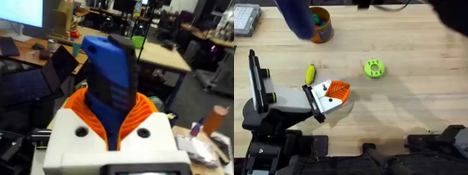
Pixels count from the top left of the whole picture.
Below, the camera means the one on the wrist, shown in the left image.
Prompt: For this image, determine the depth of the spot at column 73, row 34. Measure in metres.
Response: 2.23 m.

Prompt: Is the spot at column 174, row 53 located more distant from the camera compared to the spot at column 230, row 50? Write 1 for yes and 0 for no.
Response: 0

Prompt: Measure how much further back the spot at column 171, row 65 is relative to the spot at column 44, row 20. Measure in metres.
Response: 0.45 m.

